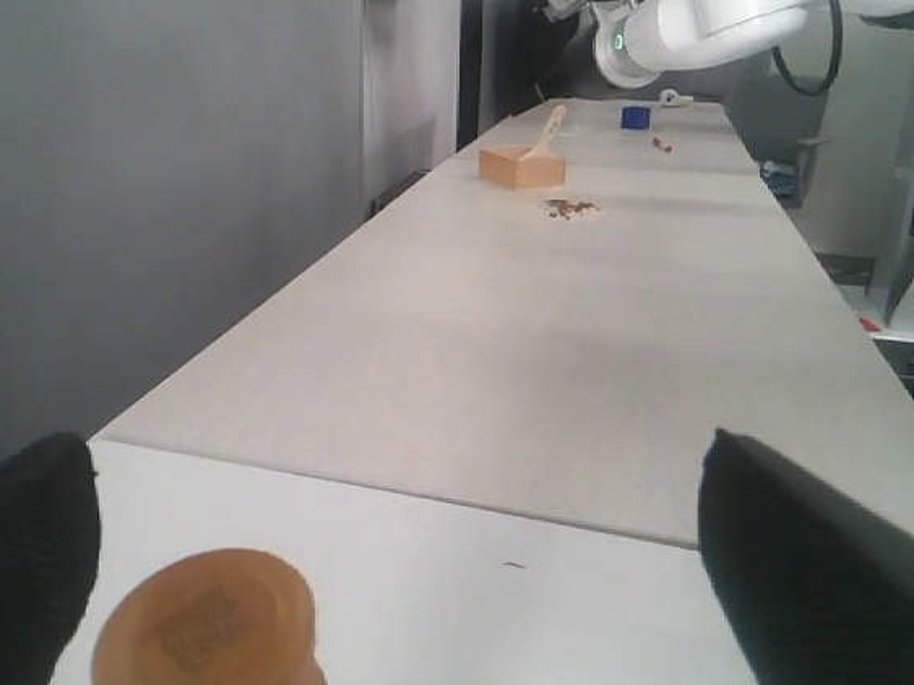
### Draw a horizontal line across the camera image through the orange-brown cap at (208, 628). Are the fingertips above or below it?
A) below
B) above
B) above

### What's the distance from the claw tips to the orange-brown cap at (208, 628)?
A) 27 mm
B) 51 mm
B) 51 mm

